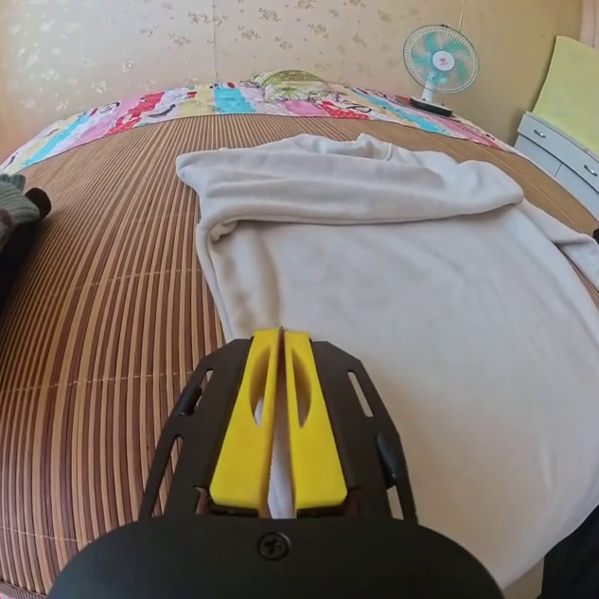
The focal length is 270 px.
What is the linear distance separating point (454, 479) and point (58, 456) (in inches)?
10.44

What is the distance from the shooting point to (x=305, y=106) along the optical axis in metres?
0.827

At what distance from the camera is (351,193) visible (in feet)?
0.977

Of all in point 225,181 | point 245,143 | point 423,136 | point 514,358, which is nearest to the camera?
point 514,358

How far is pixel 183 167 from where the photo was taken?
322 mm

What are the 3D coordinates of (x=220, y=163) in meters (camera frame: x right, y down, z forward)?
(-0.101, -0.184, 0.326)

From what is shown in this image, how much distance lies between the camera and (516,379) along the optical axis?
0.594 ft

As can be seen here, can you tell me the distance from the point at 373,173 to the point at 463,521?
0.387 m

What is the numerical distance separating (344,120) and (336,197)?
592mm

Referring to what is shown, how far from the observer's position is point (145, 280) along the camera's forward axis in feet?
0.709

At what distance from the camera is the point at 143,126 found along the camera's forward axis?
23.55 inches

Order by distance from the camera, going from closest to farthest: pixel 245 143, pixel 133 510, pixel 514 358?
pixel 133 510
pixel 514 358
pixel 245 143

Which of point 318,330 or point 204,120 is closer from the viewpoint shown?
point 318,330

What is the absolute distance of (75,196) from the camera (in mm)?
329

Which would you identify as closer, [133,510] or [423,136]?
[133,510]

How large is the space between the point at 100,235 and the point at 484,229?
0.497 metres

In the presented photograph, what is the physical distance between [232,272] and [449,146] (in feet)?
2.710

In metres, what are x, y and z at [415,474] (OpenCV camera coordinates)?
(0.074, 0.104, 0.132)

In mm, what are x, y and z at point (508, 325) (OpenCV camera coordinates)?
(210, 18, 221)

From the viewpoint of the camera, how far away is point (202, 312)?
7.81 inches

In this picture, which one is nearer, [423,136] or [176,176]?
[176,176]

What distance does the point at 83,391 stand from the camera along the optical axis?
0.143 meters

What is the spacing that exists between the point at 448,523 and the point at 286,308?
189 millimetres
